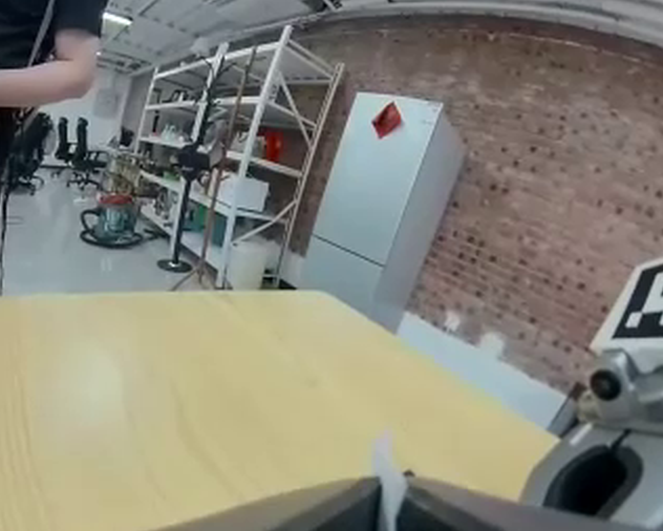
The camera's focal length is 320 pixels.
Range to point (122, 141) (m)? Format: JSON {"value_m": 5.12}
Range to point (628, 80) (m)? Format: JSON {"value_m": 1.26}
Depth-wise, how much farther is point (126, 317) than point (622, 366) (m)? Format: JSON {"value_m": 0.24}
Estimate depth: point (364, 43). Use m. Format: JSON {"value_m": 2.48}
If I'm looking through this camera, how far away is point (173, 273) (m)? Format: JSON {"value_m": 2.53}
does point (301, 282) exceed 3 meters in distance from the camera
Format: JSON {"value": false}
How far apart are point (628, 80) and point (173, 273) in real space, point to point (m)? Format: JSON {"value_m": 3.41}
